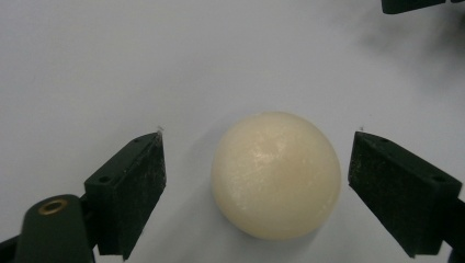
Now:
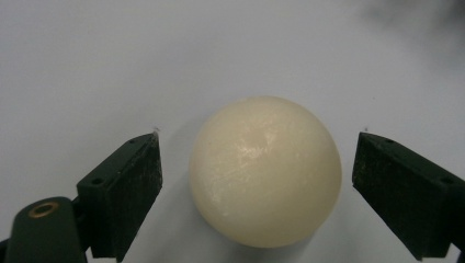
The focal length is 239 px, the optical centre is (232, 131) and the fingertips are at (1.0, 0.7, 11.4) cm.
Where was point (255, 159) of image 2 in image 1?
[269, 164]
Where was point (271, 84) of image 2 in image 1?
[279, 101]
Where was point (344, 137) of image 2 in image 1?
[343, 148]
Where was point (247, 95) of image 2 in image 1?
[258, 111]
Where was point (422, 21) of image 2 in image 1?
[414, 49]
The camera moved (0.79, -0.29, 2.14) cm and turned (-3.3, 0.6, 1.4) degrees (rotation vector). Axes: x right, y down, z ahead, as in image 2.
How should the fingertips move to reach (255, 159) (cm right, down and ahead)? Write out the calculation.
Same point in image 1: (269, 164)
Lens distortion: small
With the camera's turn undone = (269, 164) rotated by (3.3, -0.6, -1.4) degrees = (267, 149)
Shift in x = 267 - 255 = 12 px
Pixels from centre = 267 - 232 = 35 px
Depth = (focal length * move right - pixels from centre * move ahead) / shift = (239 * 0.79 - 35 * 2.14) / 12 = (188.81 - 74.9) / 12 = 113.91 / 12 = 9.5 cm
Right of the camera = (x - centre x) * depth / focal length = (255 - 232) * 9.5 / 239 = 0.9 cm
Down from the camera = (y - centre y) * depth / focal length = (159 - 131) * 9.5 / 239 = 1.1 cm
Offset = (right, down, depth) - fingertips = (0.9, 1.1, 9.5) - (1.0, 0.7, 11.4) = (-0.1, 0.4, -1.9) cm
Between the fingers? yes
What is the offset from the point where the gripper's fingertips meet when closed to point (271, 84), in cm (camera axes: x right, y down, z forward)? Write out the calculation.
Same point in image 1: (279, 101)
Lens distortion: small
With the camera's turn undone = (279, 101) rotated by (3.3, -0.6, -1.4) degrees = (276, 86)
Shift in x = 276 - 271 = 5 px, too small to triangulate
Depth ~ 15.9 cm
Right of the camera = (x - centre x) * depth / focal length = (271 - 232) * 15.9 / 239 = 2.6 cm
Down from the camera = (y - centre y) * depth / focal length = (84 - 131) * 15.9 / 239 = -3.1 cm
Offset = (right, down, depth) - fingertips = (2.6, -3.1, 15.9) - (1.0, 0.7, 11.4) = (1.6, -3.8, 4.5) cm
Between the fingers? no
